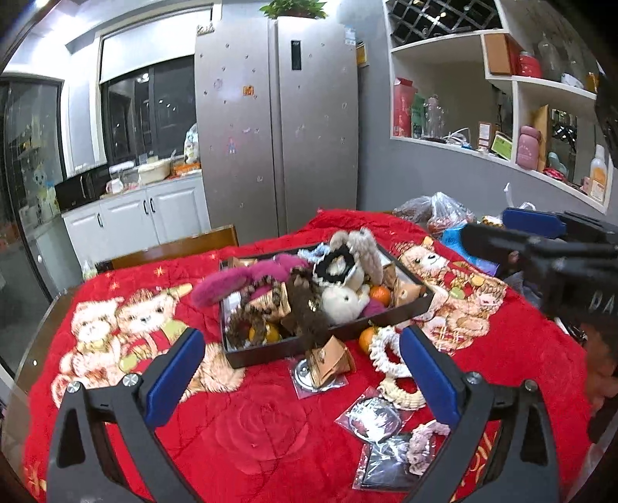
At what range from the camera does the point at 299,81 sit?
0.997m

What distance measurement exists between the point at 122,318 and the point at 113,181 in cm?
167.2

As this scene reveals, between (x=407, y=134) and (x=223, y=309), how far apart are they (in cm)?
112.9

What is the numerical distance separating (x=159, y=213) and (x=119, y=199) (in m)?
0.359

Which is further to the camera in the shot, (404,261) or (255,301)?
(404,261)

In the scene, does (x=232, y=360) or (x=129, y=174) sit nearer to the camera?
(x=232, y=360)

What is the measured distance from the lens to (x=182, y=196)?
1.485m

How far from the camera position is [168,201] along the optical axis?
4.789 ft

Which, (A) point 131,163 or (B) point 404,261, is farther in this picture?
(A) point 131,163

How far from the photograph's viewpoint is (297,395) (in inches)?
9.44

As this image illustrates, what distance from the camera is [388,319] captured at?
31.1 cm

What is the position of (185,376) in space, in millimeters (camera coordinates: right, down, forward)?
(-51, 50, 85)

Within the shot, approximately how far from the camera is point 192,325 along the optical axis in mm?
331

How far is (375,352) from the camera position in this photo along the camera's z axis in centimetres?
25.4

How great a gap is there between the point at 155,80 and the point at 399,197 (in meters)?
2.135

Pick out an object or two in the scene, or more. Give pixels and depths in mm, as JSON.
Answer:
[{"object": "black scrunchie", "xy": [334, 265], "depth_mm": 329}, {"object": "dark tray", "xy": [270, 350], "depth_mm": 269}, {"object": "red bear-print blanket", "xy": [128, 321], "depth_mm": 329}, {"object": "brown paper packet", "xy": [330, 358], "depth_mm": 249}, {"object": "white plush rabbit", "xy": [342, 300], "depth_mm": 287}, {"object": "table", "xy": [270, 437], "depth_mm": 194}]

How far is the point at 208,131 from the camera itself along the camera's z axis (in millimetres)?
1005

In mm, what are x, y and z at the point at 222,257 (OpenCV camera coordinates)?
(-179, -5, 506)
